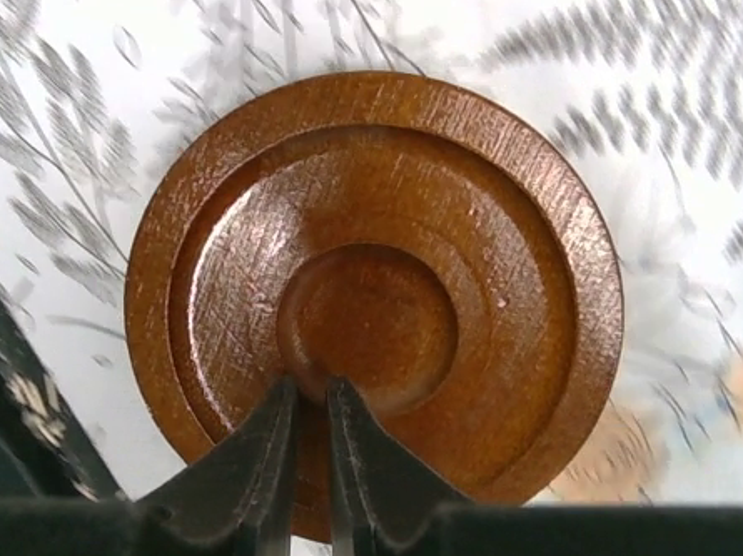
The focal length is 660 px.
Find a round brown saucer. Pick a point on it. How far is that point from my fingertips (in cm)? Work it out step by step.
Where the fingertips would meet: at (311, 392), depth ≈ 14.9 cm
Round brown saucer: at (374, 229), depth ≈ 14.0 cm
Forward = object depth - fingertip depth = 14.0 - 14.9 = -0.9 cm
Right of the fingertips ≈ 1.3 cm
Down from the fingertips ≈ -3.6 cm
Distance = √(forward² + right² + down²) = √((-0.9)² + 1.3² + (-3.6)²) = 3.9 cm
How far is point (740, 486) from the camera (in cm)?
15.4
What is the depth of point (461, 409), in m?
0.145
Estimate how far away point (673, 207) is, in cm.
13.9
